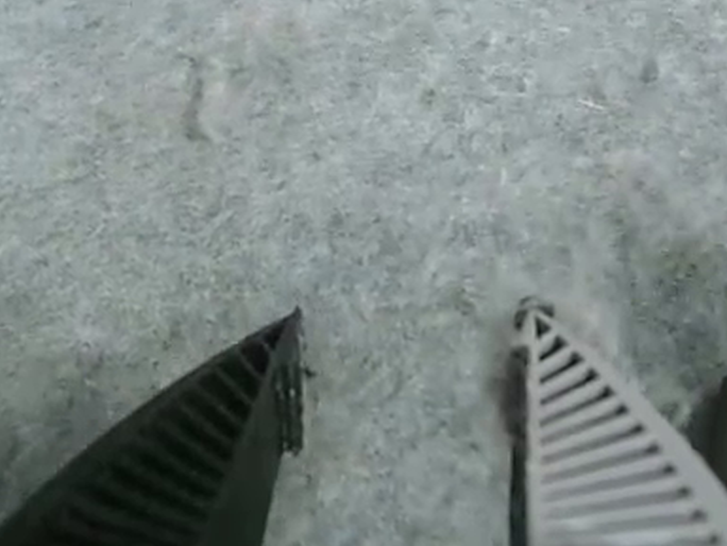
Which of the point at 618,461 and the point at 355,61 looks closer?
the point at 618,461

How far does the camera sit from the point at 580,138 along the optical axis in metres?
0.254

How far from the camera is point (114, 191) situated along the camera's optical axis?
0.261 m

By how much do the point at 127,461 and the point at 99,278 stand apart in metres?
0.151

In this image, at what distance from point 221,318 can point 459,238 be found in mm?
69

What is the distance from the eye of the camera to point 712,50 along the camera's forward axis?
0.272 m

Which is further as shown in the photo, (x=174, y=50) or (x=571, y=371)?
(x=174, y=50)

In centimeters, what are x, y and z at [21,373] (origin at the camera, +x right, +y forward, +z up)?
(-9.0, 22.4, -2.6)

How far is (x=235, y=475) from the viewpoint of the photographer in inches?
4.09

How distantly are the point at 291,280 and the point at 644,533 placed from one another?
15.5 cm

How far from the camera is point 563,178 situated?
24.6 cm

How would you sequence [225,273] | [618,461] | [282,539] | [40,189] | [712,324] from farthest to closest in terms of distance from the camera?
[40,189]
[225,273]
[712,324]
[282,539]
[618,461]

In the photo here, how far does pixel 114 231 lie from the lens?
251 millimetres

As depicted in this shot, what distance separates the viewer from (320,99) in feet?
0.908

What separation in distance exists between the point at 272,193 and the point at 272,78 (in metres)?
0.053

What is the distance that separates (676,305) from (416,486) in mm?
80

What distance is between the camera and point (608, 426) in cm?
10.4

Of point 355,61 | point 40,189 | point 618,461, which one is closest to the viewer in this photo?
point 618,461

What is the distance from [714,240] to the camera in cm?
22.8

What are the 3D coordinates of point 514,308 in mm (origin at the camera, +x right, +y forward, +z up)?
(39, 221, -9)

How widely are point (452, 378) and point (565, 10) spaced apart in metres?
0.149

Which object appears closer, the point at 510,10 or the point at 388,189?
the point at 388,189

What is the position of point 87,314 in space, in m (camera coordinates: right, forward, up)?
(-0.076, 0.233, -0.011)
